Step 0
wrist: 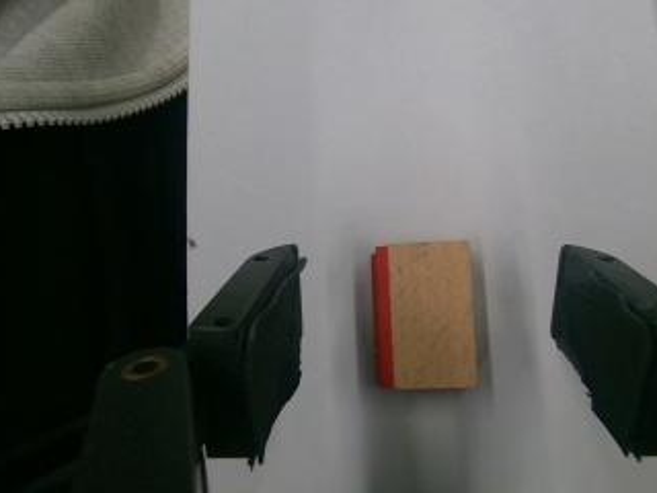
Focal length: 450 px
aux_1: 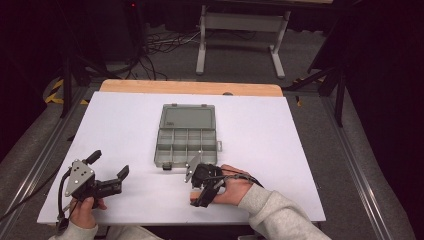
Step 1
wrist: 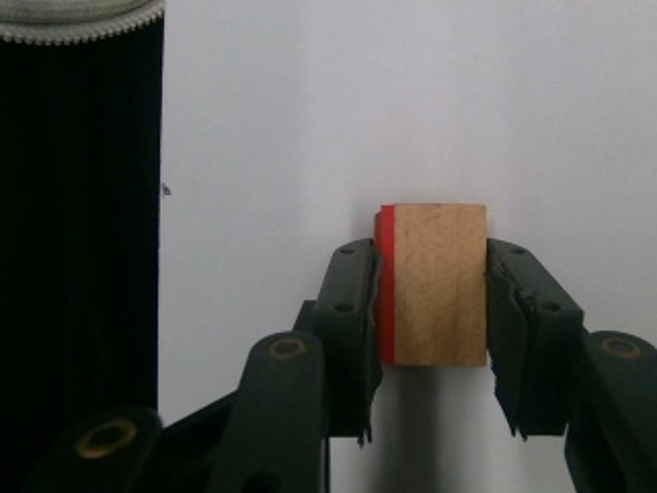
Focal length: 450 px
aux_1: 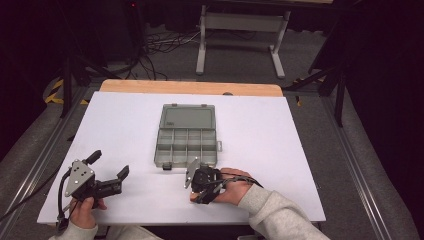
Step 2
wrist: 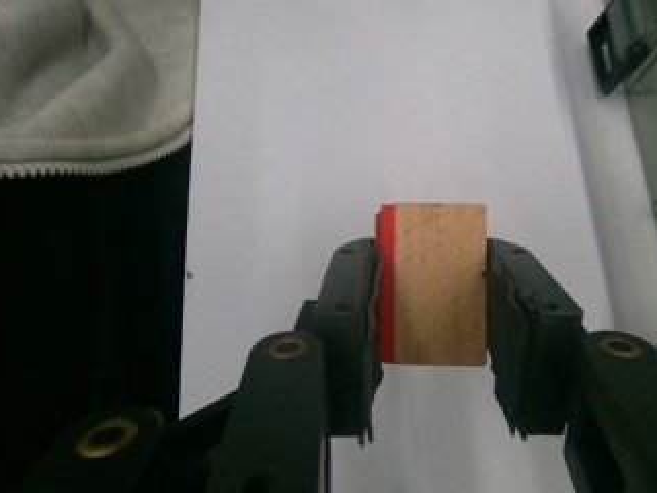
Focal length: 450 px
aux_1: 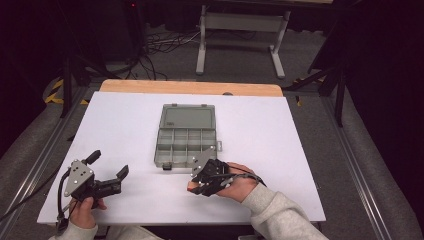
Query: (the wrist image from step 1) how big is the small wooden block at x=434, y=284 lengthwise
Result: About 30mm.
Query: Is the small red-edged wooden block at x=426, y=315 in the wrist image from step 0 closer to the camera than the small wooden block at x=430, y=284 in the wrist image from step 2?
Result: No.
